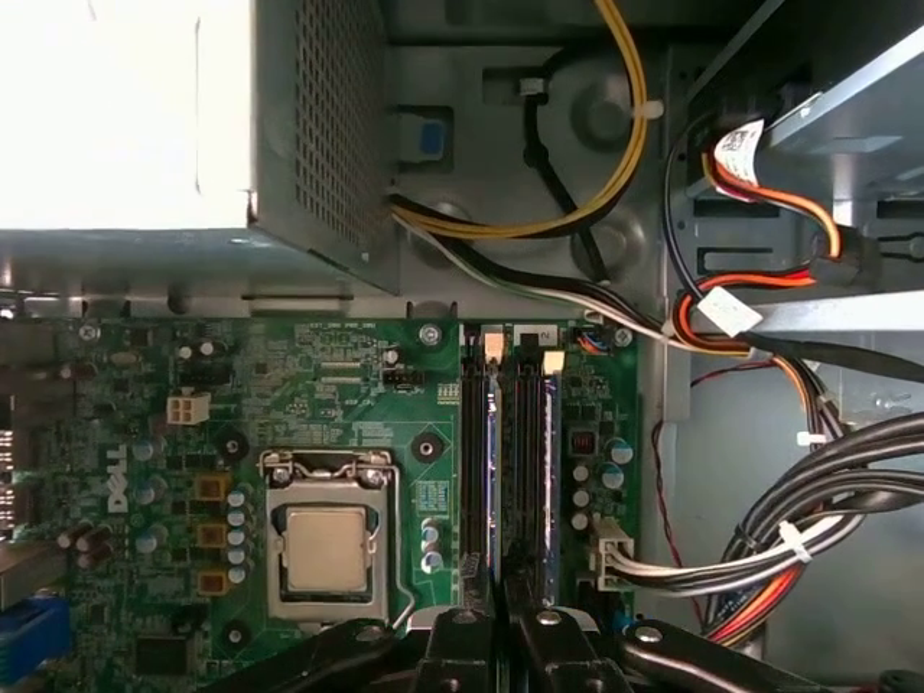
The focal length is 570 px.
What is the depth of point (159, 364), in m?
0.220
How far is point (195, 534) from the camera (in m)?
0.220
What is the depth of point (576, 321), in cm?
21.8
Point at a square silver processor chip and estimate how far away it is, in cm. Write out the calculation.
Position in the image: (325, 555)
Opposite edges: (325, 507), (325, 591)
Span in pixels = 591 - 507 = 84 px
Physical span: about 3.2 cm
Depth = focal length * physical span / span in pixels = 570 * 3.2 / 84 = 21.7 cm
